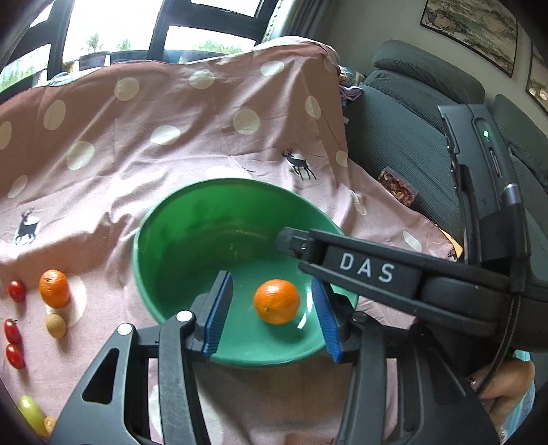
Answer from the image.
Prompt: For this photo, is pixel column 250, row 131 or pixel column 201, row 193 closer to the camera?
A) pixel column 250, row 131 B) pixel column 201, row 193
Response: B)

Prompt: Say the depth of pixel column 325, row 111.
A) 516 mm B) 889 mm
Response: A)

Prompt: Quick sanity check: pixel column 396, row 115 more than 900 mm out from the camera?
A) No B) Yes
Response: A)

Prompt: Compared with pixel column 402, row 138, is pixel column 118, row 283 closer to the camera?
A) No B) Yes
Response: B)

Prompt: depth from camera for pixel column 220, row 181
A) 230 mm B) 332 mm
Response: A)

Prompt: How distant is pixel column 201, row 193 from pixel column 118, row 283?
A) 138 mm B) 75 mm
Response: A)

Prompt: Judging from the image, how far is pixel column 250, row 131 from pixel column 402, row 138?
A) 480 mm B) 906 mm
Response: A)

